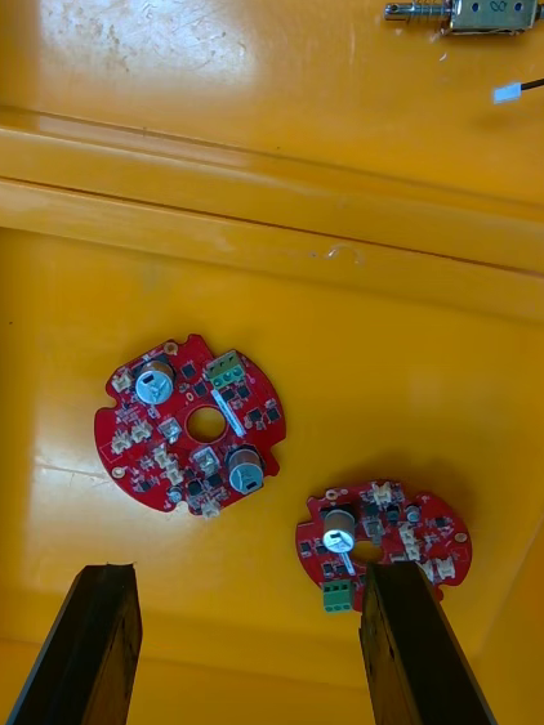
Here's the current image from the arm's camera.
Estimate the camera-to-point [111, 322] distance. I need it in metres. The camera is separated from point [111, 322] by 0.237m.
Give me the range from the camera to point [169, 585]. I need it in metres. Measured from the camera, point [169, 585] is 0.300m away.
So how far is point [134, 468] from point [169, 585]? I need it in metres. The estimated distance from point [169, 585] to point [134, 468] is 0.093m.
